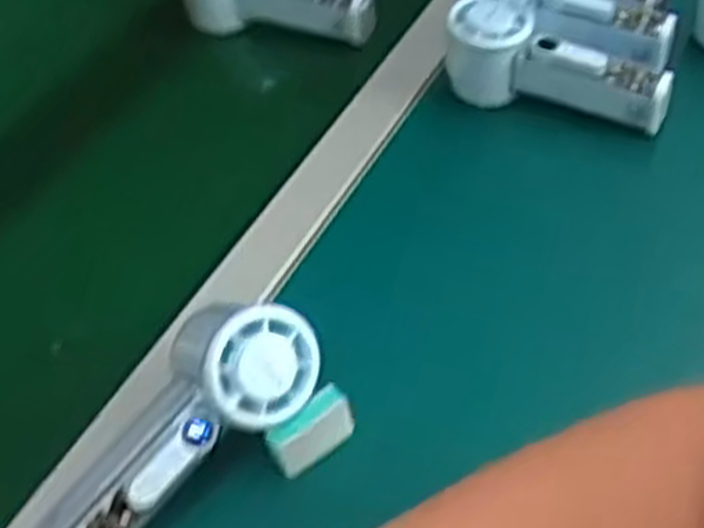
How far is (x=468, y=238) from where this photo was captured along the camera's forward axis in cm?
83.0

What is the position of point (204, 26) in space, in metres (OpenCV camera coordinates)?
(-0.113, -0.184, 0.827)

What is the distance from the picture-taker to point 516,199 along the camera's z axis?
2.573 ft

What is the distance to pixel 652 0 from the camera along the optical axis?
700mm

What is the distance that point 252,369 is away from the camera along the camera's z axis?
1.655 feet

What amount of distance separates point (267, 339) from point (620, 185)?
37.1 centimetres

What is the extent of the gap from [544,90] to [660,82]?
0.258 ft

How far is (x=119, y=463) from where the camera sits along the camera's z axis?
503 mm

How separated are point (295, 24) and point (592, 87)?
0.243 m

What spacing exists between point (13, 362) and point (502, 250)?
634mm

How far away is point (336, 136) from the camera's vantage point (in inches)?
33.13

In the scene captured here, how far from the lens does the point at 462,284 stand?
2.856 feet

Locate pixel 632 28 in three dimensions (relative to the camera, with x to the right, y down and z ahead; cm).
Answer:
(18.6, -15.7, 67.2)

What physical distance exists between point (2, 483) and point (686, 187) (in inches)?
34.79

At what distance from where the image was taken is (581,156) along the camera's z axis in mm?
736

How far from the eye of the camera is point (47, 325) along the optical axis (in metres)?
1.193

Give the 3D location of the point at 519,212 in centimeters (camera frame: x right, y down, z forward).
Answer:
(12.9, -4.0, 79.7)
